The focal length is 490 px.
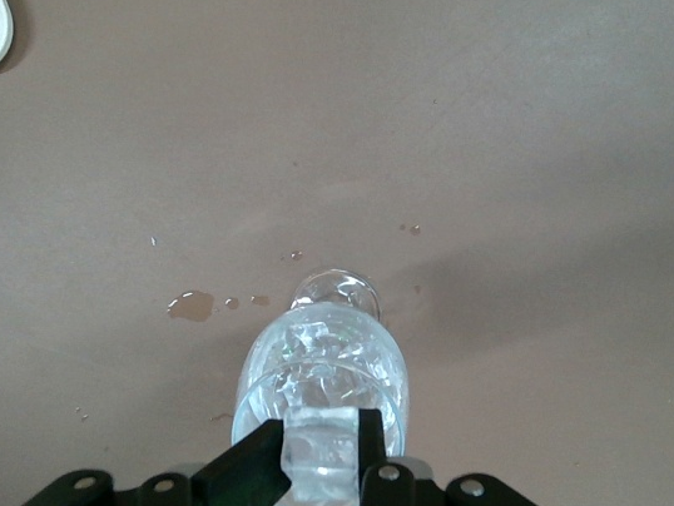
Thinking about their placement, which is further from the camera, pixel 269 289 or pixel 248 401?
pixel 269 289

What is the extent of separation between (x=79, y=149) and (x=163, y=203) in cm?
7.3

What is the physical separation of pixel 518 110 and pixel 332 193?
0.149m

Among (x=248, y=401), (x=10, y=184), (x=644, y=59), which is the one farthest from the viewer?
(x=10, y=184)

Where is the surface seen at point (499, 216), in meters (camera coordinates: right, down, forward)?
(0.122, -0.028, 0.360)

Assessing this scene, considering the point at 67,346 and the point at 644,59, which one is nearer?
the point at 644,59

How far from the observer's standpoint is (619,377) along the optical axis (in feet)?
1.221

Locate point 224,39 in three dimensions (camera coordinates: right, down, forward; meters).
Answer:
(-0.081, -0.154, 0.353)

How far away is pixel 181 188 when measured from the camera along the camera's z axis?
0.367 metres

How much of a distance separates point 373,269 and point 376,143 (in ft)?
0.309

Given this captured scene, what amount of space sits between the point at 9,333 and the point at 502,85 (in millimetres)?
423

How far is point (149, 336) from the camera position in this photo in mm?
382

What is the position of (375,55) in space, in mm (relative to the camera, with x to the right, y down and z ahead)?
(28, -143, 350)

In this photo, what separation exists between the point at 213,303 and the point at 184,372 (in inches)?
2.41

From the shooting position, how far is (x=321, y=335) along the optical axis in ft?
0.619

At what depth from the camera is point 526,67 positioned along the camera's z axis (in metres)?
0.347

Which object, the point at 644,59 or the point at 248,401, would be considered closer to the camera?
the point at 248,401

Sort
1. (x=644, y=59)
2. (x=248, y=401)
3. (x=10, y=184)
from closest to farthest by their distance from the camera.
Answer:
(x=248, y=401)
(x=644, y=59)
(x=10, y=184)

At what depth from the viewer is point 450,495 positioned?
4.22 inches

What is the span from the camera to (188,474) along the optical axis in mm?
115

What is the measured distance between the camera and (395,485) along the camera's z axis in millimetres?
111

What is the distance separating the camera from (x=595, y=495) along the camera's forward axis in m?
0.385

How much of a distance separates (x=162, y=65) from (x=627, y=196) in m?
0.357
